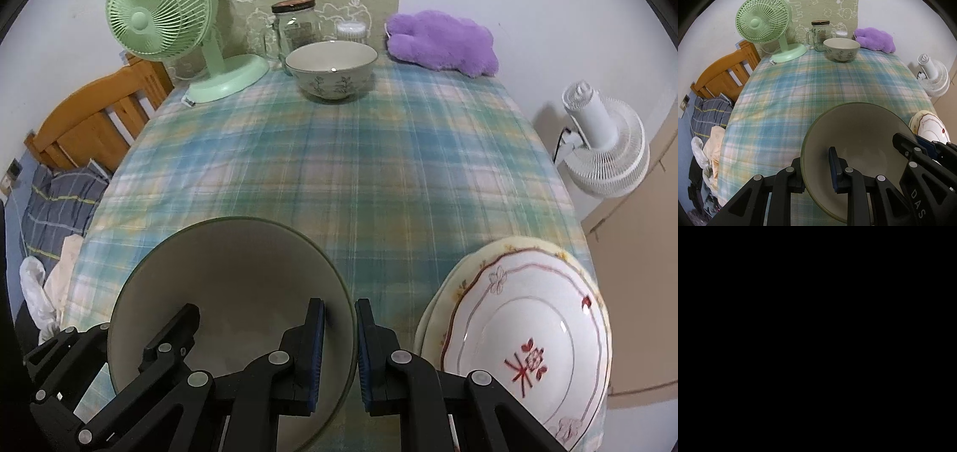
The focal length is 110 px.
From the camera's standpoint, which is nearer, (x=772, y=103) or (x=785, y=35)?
(x=772, y=103)

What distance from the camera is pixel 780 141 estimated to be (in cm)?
21.1

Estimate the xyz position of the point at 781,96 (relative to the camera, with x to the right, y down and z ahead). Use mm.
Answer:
(-100, -65, 272)

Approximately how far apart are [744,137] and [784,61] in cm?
32.9

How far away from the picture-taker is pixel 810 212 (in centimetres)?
13.9

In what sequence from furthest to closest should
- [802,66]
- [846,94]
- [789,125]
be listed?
[802,66]
[846,94]
[789,125]

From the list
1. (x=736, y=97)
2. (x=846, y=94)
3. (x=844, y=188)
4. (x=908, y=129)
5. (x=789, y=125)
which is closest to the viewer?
(x=844, y=188)

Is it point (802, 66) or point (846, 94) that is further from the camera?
point (802, 66)

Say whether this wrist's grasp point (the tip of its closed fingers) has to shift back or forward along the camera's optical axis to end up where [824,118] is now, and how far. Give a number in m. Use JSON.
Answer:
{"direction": "back", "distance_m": 0.019}

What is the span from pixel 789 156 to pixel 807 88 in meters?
0.18

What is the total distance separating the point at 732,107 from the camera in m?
0.67

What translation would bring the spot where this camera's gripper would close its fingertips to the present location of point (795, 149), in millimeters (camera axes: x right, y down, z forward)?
(-44, 21, 70)

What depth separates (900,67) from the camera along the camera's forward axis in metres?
0.32

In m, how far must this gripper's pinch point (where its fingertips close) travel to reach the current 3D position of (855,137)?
0.05

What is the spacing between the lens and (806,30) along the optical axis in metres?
0.39

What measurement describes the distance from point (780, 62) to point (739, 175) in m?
0.43

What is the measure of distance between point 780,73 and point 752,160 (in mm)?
285

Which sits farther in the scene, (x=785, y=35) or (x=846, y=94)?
(x=785, y=35)

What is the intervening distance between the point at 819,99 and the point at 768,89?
0.545 feet

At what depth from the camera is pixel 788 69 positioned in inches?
13.34

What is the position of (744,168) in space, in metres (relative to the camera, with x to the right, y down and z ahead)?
(-0.170, 0.108, 0.184)

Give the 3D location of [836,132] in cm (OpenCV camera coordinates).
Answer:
(2.2, 1.3, 12.7)

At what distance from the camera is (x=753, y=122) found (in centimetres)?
24.2

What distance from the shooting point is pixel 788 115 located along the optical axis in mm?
240

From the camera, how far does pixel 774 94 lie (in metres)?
0.28

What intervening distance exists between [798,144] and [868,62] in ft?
1.24

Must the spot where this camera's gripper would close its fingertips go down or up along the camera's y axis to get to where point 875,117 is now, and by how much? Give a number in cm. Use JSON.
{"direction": "up", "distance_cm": 4.0}
